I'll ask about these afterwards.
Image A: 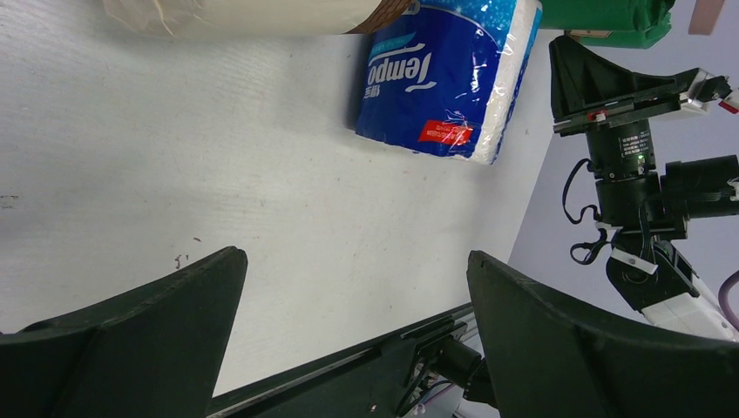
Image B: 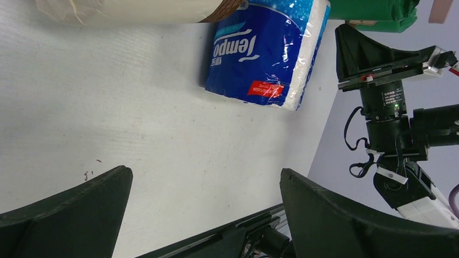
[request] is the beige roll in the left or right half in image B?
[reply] Left
